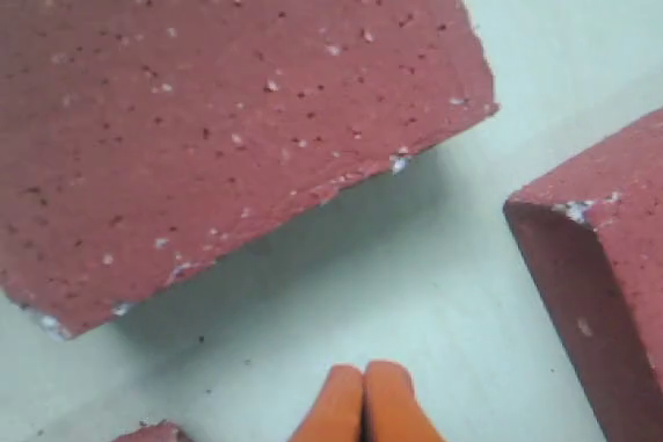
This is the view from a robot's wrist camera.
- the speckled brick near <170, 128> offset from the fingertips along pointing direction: 20 mm.
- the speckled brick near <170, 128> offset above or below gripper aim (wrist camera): Up: 55 mm.
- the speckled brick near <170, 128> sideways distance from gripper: Left: 41 mm.
